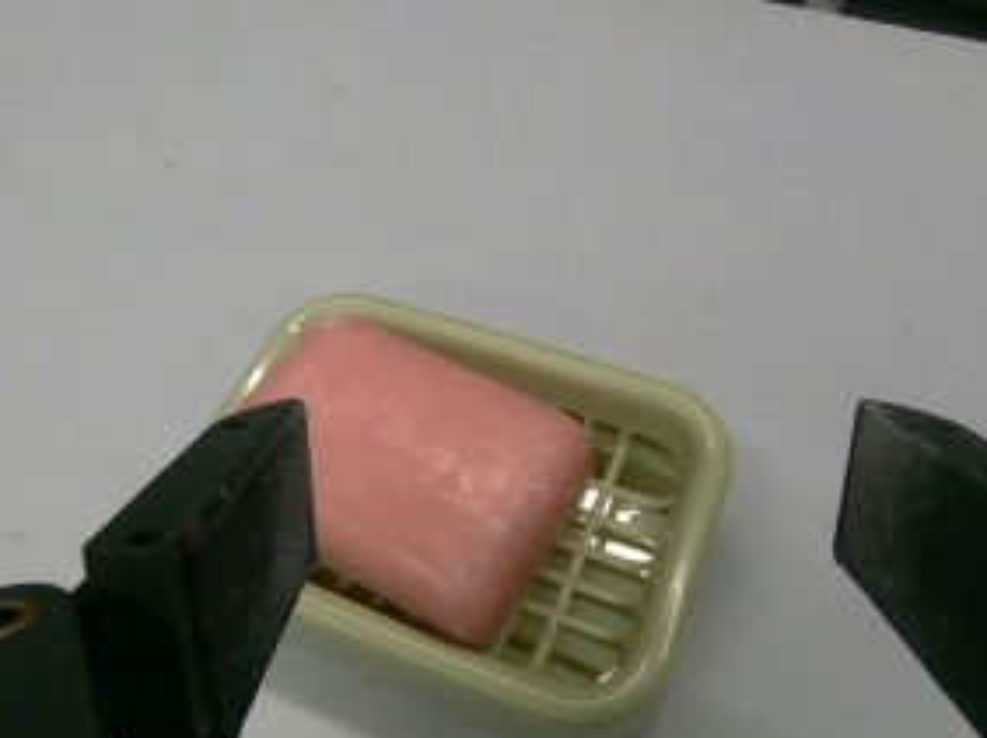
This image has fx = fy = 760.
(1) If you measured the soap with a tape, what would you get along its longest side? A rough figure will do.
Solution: Approximately 8 cm.
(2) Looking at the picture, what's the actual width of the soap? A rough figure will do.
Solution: I'd estimate 5 cm.
